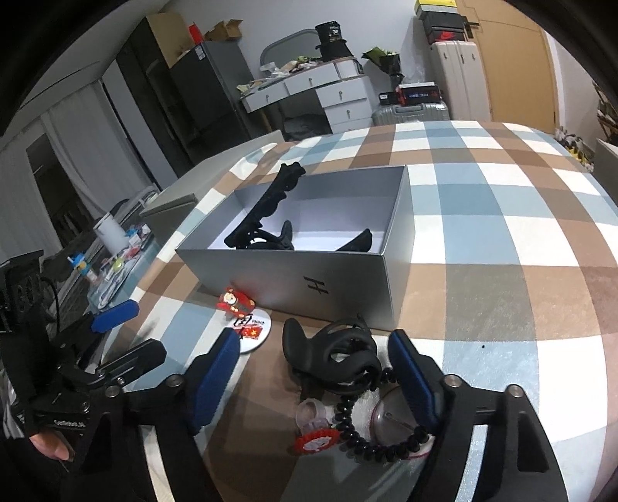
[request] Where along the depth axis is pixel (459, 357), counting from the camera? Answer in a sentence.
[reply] Pixel (459, 357) sits 10.9 centimeters from the camera.
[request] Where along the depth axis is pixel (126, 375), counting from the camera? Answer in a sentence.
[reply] Pixel (126, 375) sits 9.7 centimeters from the camera.
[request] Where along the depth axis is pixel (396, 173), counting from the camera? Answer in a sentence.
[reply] Pixel (396, 173) sits 15.6 centimeters from the camera.
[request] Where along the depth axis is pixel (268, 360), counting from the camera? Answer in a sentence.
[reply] Pixel (268, 360) sits 15.3 centimeters from the camera.
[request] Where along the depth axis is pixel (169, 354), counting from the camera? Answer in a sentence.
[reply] Pixel (169, 354) sits 18.8 centimeters from the camera.
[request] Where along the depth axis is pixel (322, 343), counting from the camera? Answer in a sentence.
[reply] Pixel (322, 343) sits 11.2 centimeters from the camera.
